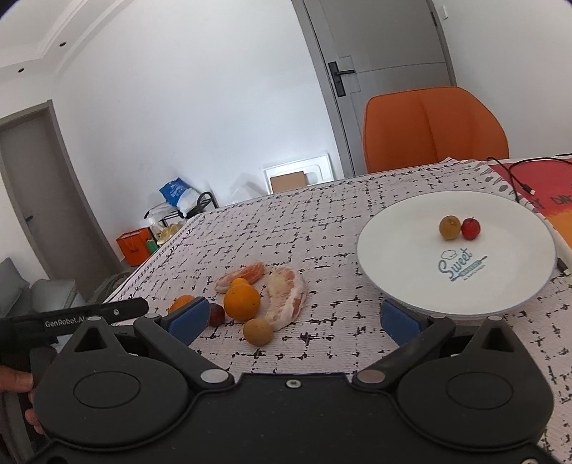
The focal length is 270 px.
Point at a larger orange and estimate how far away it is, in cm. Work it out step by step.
Position in the image: (241, 298)
Opposite edges: (225, 294), (258, 309)
Apparent span = √((258 - 225)² + (309 - 294)²) = 36 px
True span ≈ 3.7 cm
Distance from the camera = focal length × true span / apparent span = 270 × 3.7 / 36 = 27.8 cm
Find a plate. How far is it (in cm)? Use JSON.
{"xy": [489, 274], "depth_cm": 20.1}
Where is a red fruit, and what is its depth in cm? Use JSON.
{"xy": [471, 227], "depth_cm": 24.5}
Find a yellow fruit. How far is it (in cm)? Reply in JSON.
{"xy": [257, 331], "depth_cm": 22.4}
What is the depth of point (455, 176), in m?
0.396
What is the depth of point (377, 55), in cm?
130.8
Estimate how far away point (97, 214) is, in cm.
229.7
